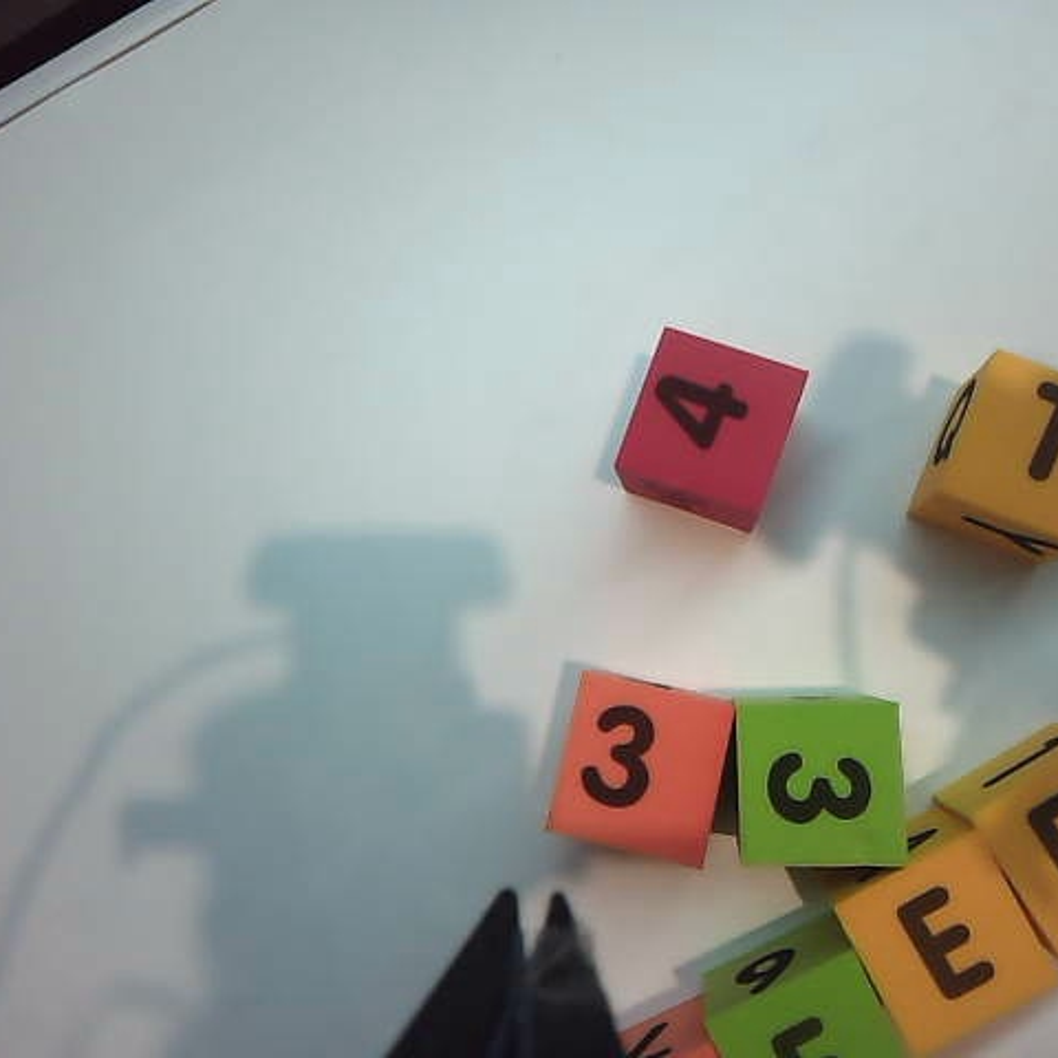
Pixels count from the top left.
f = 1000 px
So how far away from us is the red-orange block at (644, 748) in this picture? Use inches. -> 12.4 in
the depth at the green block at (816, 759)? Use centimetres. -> 31.2 cm
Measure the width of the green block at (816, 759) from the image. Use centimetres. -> 5.0 cm
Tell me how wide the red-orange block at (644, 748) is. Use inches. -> 2.0 in
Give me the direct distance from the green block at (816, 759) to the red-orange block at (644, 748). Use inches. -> 2.1 in
